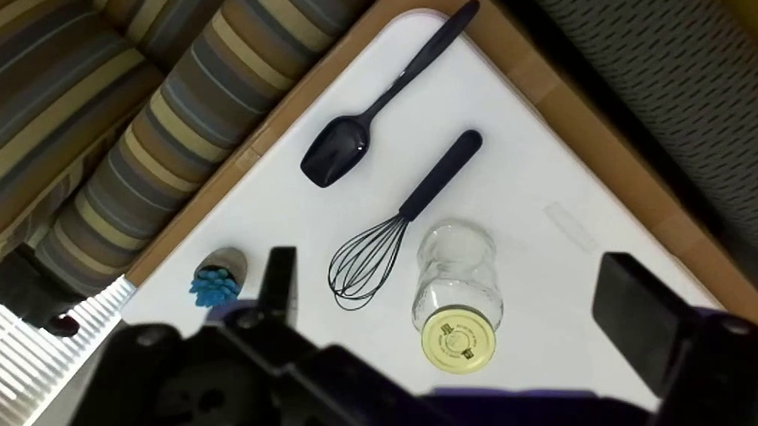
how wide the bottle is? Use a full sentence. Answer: To fit around the bottle, the fingers should spread 3.3 inches.
